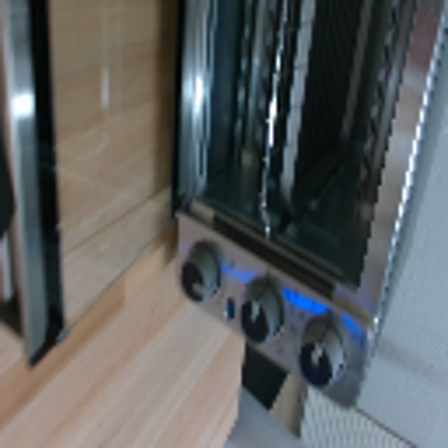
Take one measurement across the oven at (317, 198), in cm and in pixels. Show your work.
Actual size: about 20.4 cm
Opposite edges: (172, 192), (403, 203)
Size in the image = sqrt((403 - 172)^2 + (203 - 192)^2) = 231 px
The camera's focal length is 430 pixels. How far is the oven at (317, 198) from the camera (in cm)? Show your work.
Depth = focal length * actual size / size in the image = 430 * 20.4 / 231 = 38.0 cm
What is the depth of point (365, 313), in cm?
35.3
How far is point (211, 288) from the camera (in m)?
0.41
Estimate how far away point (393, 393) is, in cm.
103.3
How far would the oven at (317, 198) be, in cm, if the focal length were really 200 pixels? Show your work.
Depth = focal length * actual size / size in the image = 200 * 20.4 / 231 = 17.7 cm
